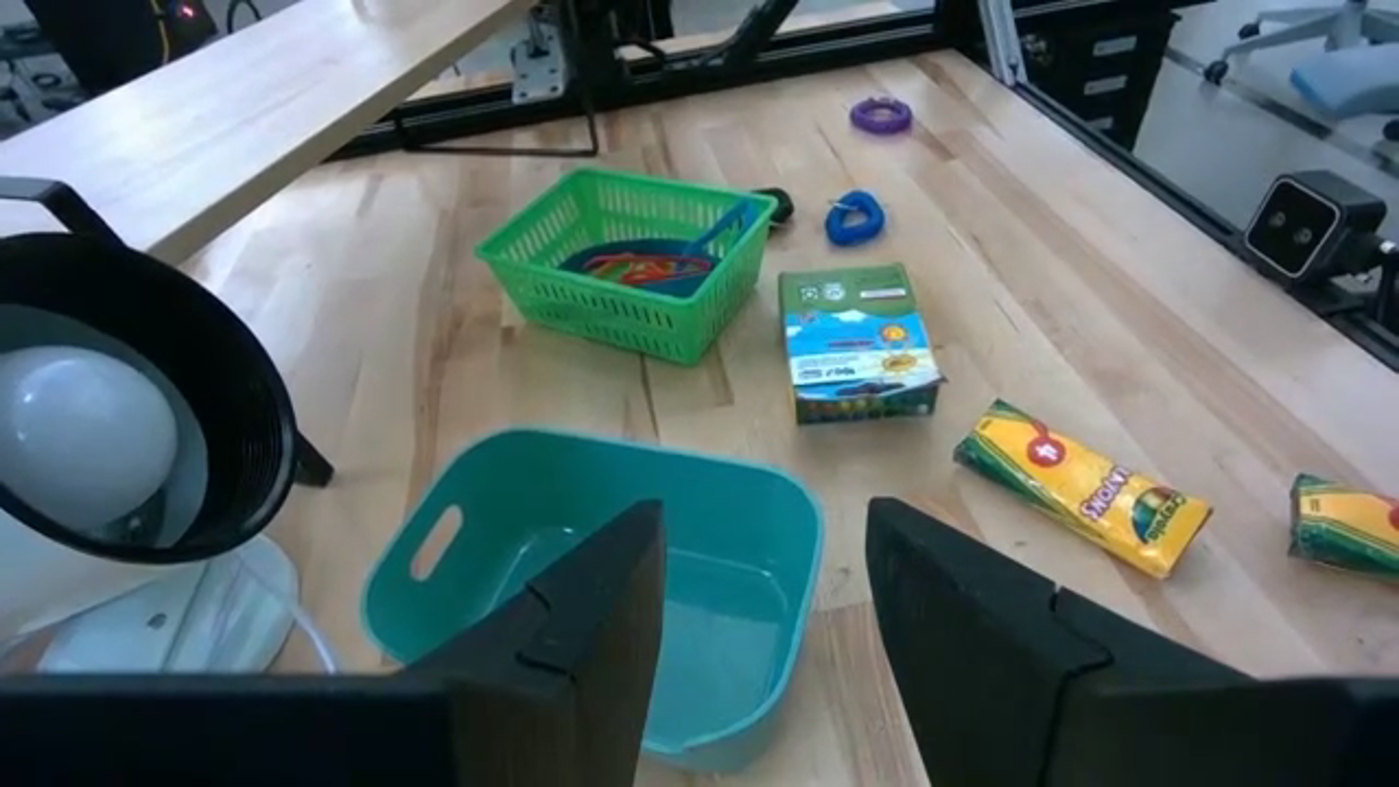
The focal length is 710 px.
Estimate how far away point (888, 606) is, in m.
0.095
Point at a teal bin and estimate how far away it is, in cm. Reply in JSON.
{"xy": [536, 484], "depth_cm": 30.8}
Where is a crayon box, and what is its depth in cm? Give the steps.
Location: (862, 368)
Opposite edges: (788, 349), (928, 337)
Apparent size = √((928 − 788)² + (349 − 337)²) = 141 px
True size ≈ 7.1 cm
Depth = focal length × true size ÷ apparent size = 710 × 7.1 ÷ 141 = 35.8 cm
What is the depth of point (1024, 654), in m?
0.064
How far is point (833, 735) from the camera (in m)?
0.253
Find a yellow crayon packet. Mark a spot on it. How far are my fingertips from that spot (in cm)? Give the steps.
Where the fingertips would meet: at (771, 524), depth ≈ 11.0 cm
Yellow crayon packet: at (1144, 521), depth ≈ 27.9 cm
Forward = object depth − fingertip depth = 27.9 − 11.0 = 16.9 cm
Right of the fingertips ≈ 16.4 cm
Down from the fingertips ≈ 2.9 cm
Total distance = √(forward² + right² + down²) = √(16.9² + 16.4² + 2.9²) = 23.7 cm
